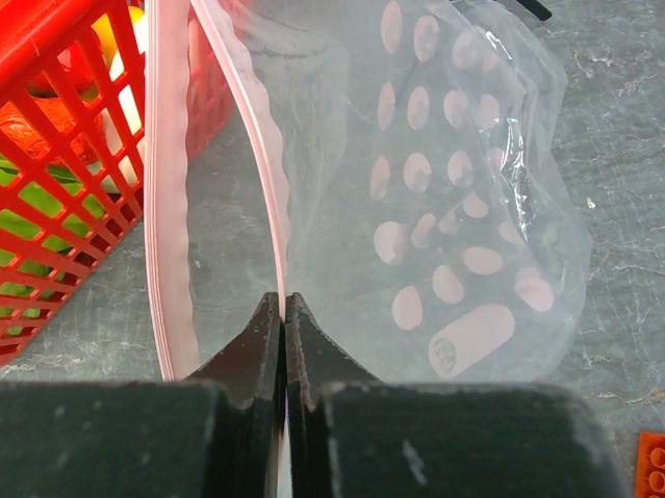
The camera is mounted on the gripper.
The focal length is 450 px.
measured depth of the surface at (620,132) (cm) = 43.0
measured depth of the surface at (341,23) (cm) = 34.8
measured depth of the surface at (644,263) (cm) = 39.9
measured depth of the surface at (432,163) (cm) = 37.9
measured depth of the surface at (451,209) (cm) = 37.6
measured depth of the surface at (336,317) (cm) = 33.3
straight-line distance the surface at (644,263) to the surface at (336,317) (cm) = 26.7
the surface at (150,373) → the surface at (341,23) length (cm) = 29.9
